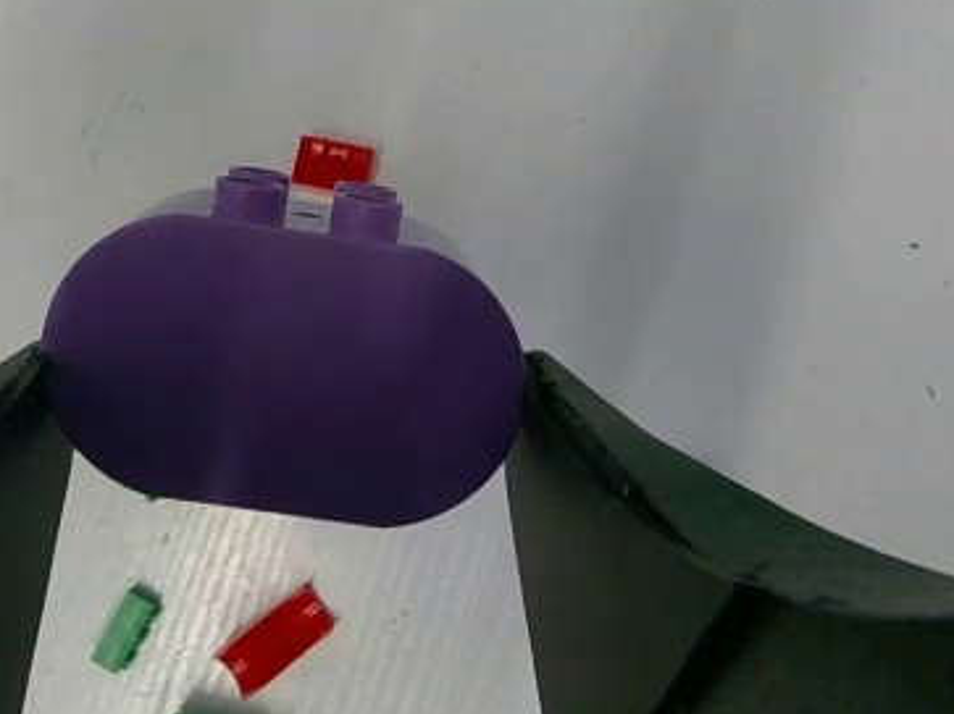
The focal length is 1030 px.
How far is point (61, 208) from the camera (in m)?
0.34
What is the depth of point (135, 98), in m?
0.34
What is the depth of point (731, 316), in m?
0.32
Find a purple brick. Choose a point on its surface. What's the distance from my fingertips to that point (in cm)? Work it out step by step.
Where the fingertips would meet: at (289, 368), depth: about 14.9 cm
Purple brick: at (285, 371), depth: about 13.1 cm
Ahead = object depth - fingertip depth = 13.1 - 14.9 = -1.8 cm
Right of the fingertips: about 0.0 cm
Down from the fingertips: about -0.2 cm
Straight-line distance = sqrt(ahead^2 + right^2 + down^2) = sqrt((-1.8)^2 + 0.0^2 + (-0.2)^2) = 1.8 cm
